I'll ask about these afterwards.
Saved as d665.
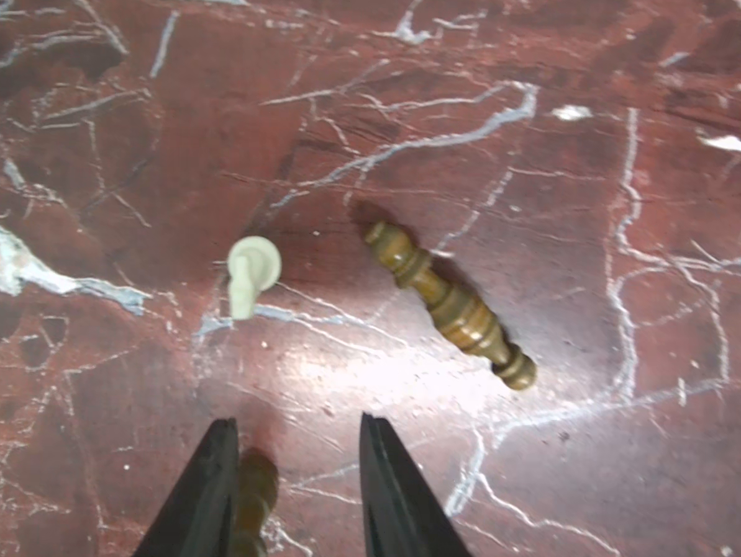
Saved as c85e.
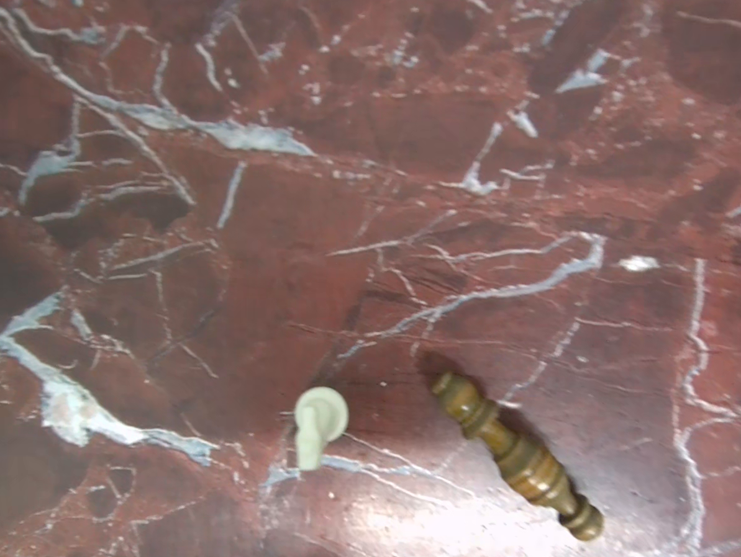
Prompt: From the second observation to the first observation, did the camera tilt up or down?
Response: down

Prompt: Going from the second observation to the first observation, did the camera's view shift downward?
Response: yes

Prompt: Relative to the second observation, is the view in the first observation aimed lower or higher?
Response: lower

